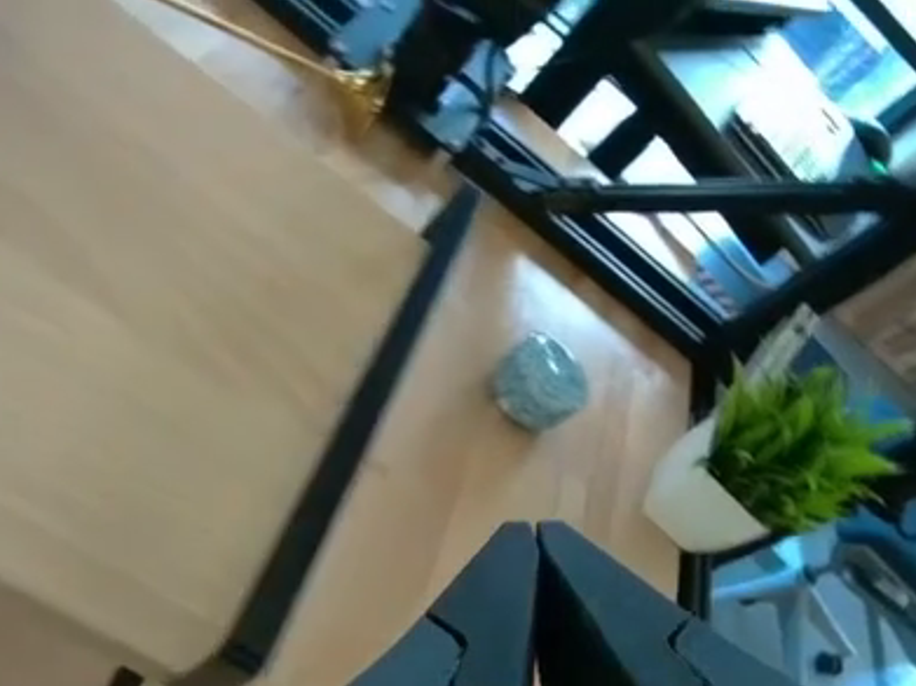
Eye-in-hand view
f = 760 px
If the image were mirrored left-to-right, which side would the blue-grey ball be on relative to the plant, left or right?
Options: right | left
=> right
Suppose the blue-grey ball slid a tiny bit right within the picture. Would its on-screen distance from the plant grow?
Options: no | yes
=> no
